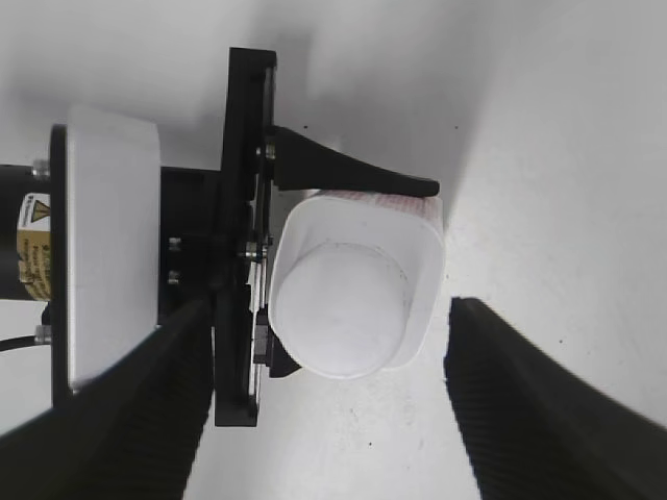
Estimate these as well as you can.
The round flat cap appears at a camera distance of 6in.
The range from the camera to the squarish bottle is 7in.
